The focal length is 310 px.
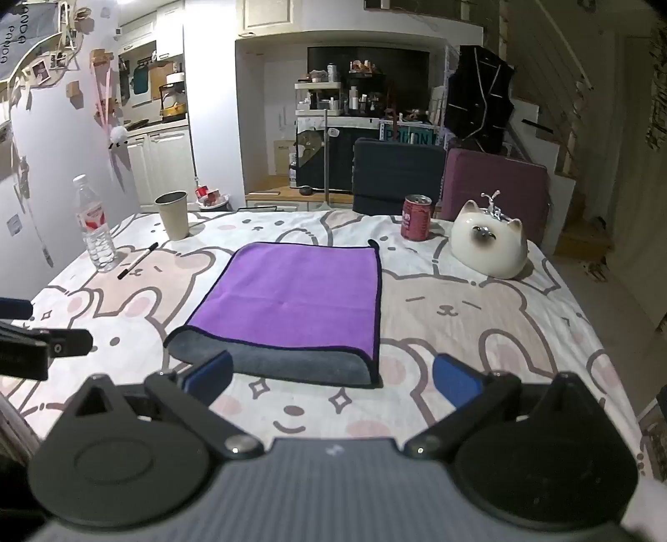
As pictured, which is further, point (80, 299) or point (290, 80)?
point (290, 80)

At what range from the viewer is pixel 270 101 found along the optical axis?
2323 millimetres

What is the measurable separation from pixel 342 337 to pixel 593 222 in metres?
3.23

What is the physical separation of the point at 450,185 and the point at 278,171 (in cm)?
161.2

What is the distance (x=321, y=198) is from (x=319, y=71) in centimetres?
96.7

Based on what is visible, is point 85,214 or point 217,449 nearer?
point 217,449

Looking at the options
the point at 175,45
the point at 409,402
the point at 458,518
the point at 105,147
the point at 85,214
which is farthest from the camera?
the point at 175,45

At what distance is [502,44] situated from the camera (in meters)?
1.35

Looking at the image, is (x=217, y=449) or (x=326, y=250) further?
(x=326, y=250)

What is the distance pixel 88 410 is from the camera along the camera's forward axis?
63mm

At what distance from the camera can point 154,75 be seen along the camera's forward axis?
2108 millimetres

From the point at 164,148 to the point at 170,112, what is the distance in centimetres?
32.1

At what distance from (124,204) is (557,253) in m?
3.06

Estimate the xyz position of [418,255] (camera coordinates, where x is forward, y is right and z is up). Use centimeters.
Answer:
(62.0, 17.4, 5.9)

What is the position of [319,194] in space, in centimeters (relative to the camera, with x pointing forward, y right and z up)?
(225.3, -10.9, 67.1)

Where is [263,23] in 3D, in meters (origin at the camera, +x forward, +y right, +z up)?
(1.484, -0.467, 1.738)

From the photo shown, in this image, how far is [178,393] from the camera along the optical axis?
0.07 meters

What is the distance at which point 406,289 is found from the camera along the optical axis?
1.728 feet

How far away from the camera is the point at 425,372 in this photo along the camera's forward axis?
38.3 cm

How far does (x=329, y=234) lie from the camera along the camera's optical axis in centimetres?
68.6

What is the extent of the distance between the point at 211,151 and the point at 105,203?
1317 mm

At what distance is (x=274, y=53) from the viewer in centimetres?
202.4

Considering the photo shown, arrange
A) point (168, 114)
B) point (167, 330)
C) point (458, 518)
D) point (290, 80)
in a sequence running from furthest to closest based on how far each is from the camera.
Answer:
point (290, 80), point (168, 114), point (167, 330), point (458, 518)
